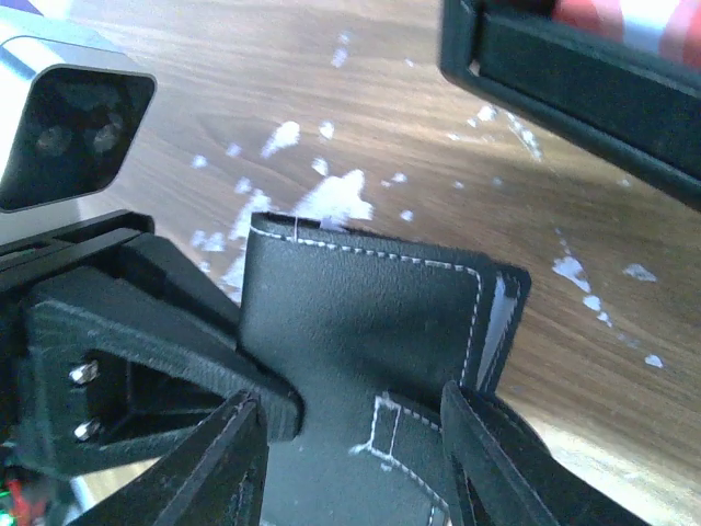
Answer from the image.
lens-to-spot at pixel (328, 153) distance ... 8in.
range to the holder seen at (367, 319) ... 4in.
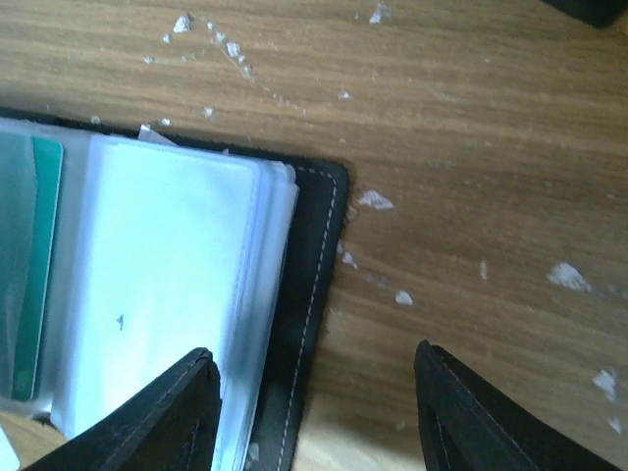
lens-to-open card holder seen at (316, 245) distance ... 4in.
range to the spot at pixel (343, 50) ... 4in.
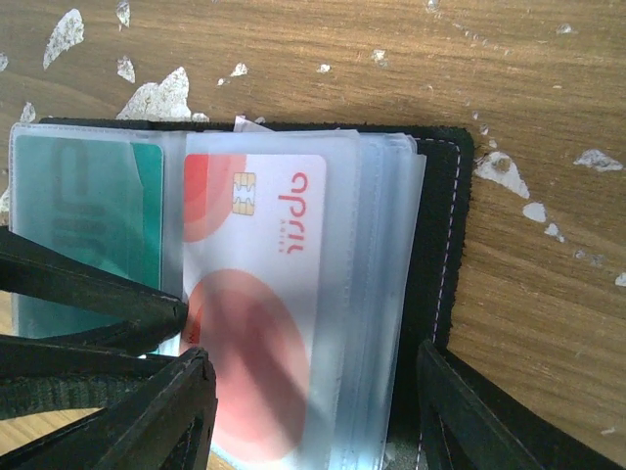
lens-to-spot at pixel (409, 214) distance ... 4in.
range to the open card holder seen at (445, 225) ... 4in.
